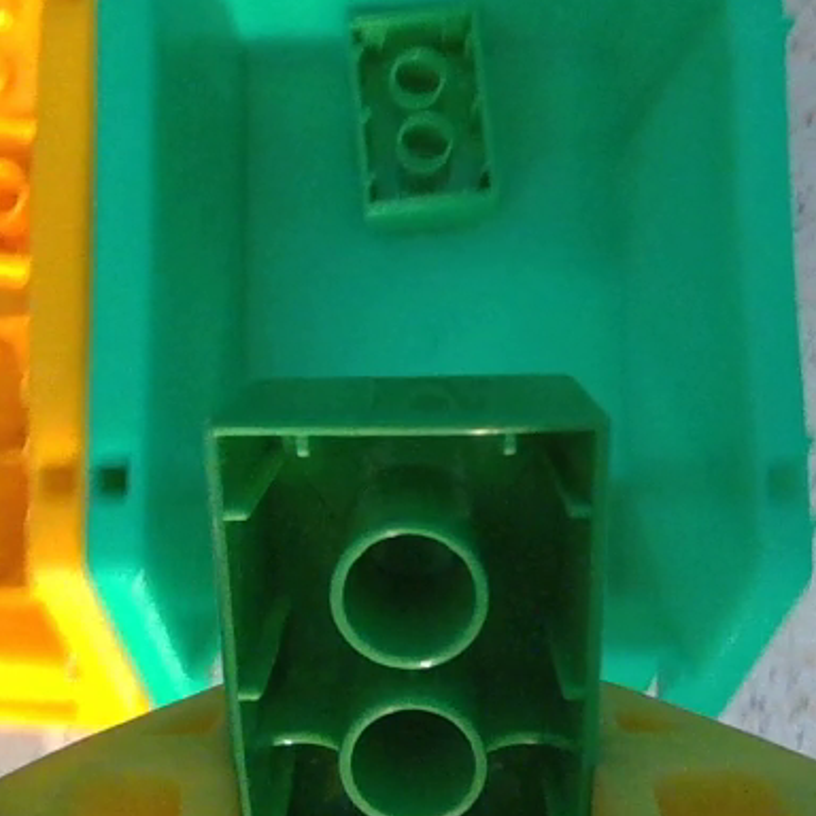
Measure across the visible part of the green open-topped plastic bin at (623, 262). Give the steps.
True size ≈ 11.9 cm
Edges: (92, 307), (793, 307)
Size in the image = 793 - 92 = 701 px
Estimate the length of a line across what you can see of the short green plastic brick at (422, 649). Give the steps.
True size ≈ 3.0 cm
Edges: (224, 649), (598, 649)
Size in the image = 598 - 224 = 374 px
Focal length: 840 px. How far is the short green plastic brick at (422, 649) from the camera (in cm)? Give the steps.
Distance from the camera = focal length * true size / size in the image = 840 * 3.0 / 374 = 6.7 cm
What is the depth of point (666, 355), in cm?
17.9
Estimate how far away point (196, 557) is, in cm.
16.7
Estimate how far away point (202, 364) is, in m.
0.174
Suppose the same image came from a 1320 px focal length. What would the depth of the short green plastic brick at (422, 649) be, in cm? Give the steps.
Distance from the camera = focal length * true size / size in the image = 1320 * 3.0 / 374 = 10.6 cm
